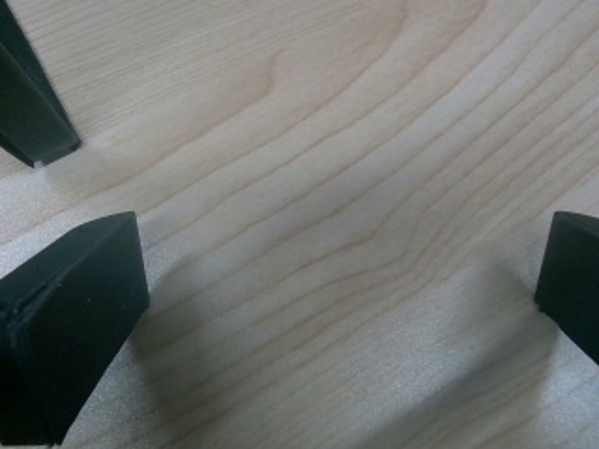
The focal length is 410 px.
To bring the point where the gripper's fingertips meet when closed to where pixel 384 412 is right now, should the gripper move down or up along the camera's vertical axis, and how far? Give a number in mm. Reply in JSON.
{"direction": "down", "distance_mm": 43}

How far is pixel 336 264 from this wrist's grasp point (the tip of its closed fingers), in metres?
0.012

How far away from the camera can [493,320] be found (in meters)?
0.118

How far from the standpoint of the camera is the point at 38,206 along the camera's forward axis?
13.1 centimetres

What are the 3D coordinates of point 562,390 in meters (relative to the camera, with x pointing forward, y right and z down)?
(0.110, 0.073, 0.046)

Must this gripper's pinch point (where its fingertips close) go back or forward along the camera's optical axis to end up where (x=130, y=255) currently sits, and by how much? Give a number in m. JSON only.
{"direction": "back", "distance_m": 0.028}

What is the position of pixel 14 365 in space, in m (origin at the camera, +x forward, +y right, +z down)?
(0.057, -0.040, 0.020)

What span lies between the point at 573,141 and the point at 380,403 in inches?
4.55

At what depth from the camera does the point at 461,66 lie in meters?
0.157

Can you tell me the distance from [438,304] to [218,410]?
0.069 metres

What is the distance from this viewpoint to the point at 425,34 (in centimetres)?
16.4

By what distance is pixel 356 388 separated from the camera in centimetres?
11.1

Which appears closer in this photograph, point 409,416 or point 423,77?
point 409,416

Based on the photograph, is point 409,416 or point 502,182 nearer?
point 409,416

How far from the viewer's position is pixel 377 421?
10.8 cm

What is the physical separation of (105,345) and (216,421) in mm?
46

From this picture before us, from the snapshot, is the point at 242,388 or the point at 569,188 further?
the point at 569,188

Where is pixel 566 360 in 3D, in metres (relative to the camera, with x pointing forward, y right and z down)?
(0.114, 0.076, 0.039)

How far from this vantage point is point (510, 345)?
0.115m

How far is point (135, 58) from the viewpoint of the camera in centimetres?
15.7

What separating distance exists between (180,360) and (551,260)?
9.7 cm

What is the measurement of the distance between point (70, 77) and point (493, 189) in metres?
0.158

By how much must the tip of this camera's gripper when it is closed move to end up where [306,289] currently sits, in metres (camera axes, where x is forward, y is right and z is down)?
(0.008, -0.010, 0.012)

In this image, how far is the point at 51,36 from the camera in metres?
0.161

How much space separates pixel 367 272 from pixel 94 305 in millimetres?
77
